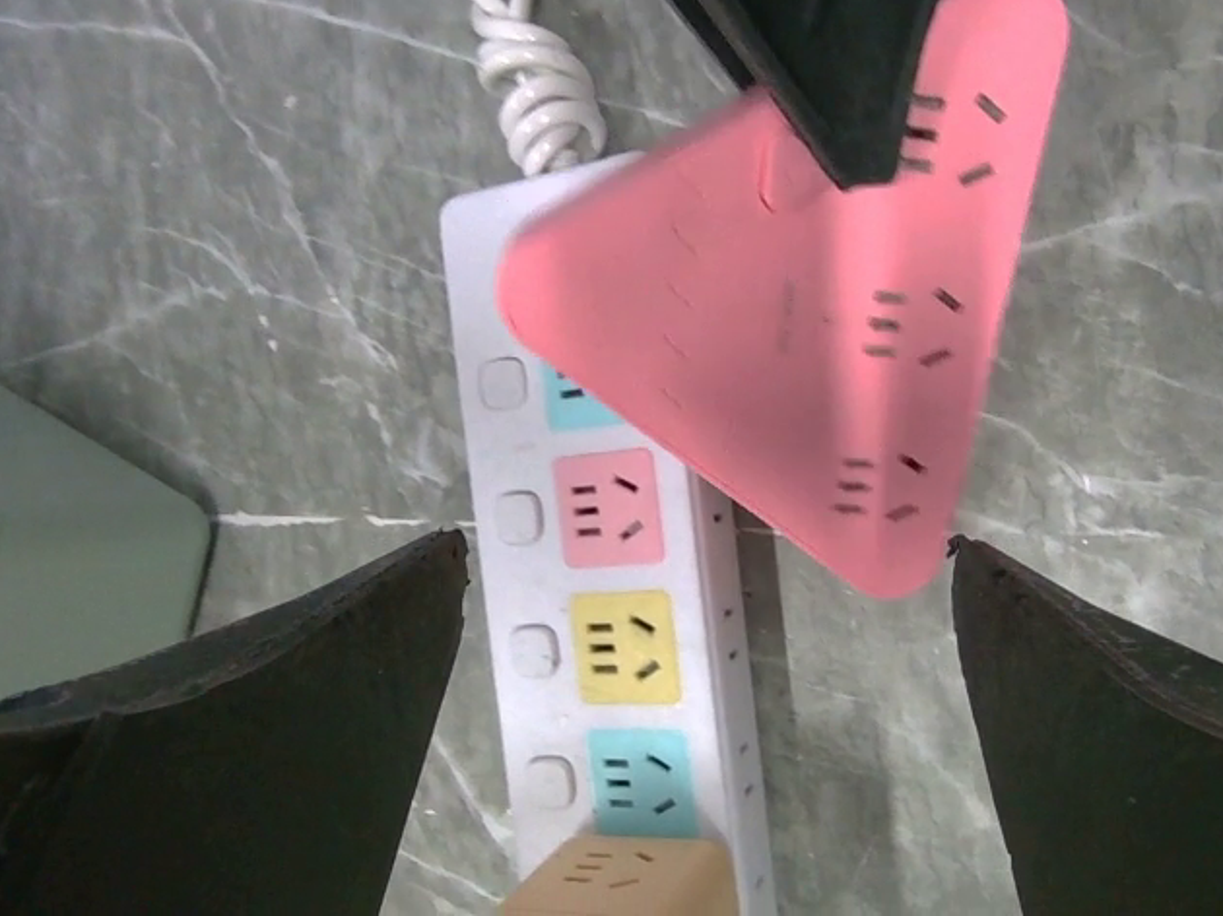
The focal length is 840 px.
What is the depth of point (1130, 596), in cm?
23.3
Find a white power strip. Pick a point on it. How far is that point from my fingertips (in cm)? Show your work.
Where the fingertips would meet: at (705, 554), depth ≈ 14.9 cm
White power strip: at (606, 532), depth ≈ 25.1 cm
Ahead = object depth − fingertip depth = 25.1 − 14.9 = 10.2 cm
Right of the fingertips ≈ -3.4 cm
Down from the fingertips ≈ 0.6 cm
Distance = √(ahead² + right² + down²) = √(10.2² + (-3.4)² + 0.6²) = 10.8 cm
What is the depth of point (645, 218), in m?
0.173
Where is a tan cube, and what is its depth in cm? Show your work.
Location: (606, 876)
Edges: (532, 875), (732, 875)
Apparent size = 732 − 532 = 200 px
Physical size ≈ 5.5 cm
Depth = focal length × physical size ÷ apparent size = 840 × 5.5 ÷ 200 = 23.1 cm
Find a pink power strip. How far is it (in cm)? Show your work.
Location: (767, 305)
Edges: (581, 195), (1007, 301)
Apparent size = √((1007 − 581)² + (301 − 195)²) = 439 px
Physical size ≈ 10.0 cm
Depth = focal length × physical size ÷ apparent size = 840 × 10.0 ÷ 439 = 19.1 cm
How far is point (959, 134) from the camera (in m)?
0.179
